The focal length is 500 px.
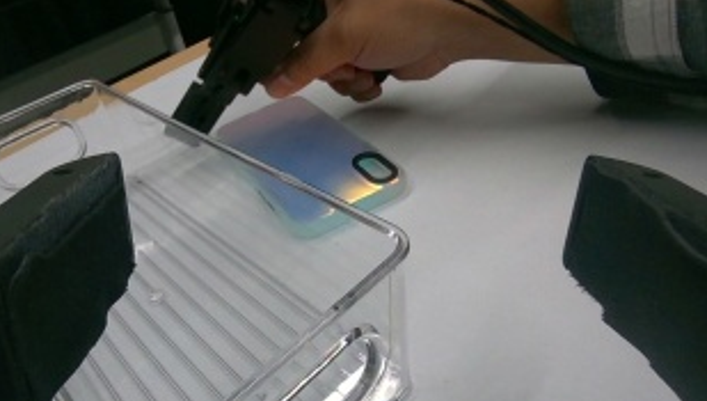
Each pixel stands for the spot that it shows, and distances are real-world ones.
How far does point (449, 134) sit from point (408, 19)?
0.084 metres

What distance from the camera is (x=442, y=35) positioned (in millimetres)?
290

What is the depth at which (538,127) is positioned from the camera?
12.84 inches

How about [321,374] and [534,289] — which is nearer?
[321,374]

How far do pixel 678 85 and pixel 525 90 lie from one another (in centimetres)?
9.8

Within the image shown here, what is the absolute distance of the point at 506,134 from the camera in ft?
1.064

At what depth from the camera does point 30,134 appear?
0.283m

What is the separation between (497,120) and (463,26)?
7.7 cm

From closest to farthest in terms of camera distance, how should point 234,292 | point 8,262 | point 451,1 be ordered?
point 8,262, point 234,292, point 451,1

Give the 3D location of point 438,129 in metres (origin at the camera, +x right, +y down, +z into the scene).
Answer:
(0.056, -0.048, 0.340)

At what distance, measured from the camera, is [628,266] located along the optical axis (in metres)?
0.084

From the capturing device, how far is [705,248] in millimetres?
71

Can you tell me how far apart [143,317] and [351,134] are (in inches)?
6.67

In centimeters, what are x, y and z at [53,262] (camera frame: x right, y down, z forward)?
(-4.4, 0.9, 7.0)

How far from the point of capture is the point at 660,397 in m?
0.179

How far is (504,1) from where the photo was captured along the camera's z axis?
0.268m

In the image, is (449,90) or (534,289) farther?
(449,90)

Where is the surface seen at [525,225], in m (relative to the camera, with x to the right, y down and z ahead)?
(0.085, 0.013, 0.255)

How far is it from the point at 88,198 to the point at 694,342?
0.309 feet

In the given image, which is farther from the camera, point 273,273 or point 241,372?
point 273,273

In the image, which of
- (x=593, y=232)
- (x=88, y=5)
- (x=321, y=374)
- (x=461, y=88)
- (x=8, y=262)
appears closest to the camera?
(x=8, y=262)

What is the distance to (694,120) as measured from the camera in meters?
0.311

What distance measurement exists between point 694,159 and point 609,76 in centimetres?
6.4
